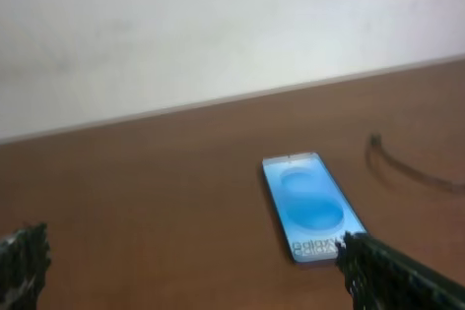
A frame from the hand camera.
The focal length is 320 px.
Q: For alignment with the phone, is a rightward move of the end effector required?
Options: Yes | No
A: Yes
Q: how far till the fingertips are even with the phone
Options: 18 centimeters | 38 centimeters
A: 18 centimeters
